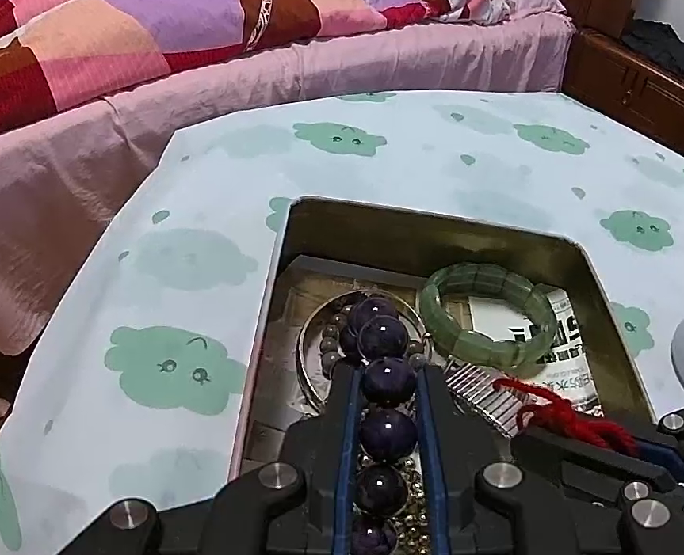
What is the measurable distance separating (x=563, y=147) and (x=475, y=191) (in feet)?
0.400

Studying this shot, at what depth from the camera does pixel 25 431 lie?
0.583 ft

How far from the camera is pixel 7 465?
167 millimetres

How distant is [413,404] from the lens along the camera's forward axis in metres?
0.116

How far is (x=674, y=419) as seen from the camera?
0.393ft

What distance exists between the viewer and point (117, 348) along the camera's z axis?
7.69 inches

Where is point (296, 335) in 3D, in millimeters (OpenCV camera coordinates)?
(-20, 26, 214)

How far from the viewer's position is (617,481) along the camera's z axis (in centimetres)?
11.0

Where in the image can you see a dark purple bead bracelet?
(384,435)

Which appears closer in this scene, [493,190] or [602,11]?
[493,190]

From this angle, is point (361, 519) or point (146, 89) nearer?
point (361, 519)

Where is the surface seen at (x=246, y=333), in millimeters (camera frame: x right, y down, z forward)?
(-42, 25, 211)

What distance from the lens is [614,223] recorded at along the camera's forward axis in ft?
1.023

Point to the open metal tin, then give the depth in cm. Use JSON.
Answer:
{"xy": [590, 306], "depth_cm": 20.8}

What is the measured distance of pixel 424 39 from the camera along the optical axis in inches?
40.80

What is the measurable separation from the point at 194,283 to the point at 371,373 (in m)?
0.138

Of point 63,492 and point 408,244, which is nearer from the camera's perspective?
point 63,492

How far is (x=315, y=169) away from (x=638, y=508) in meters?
0.276

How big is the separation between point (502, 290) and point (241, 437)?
159mm
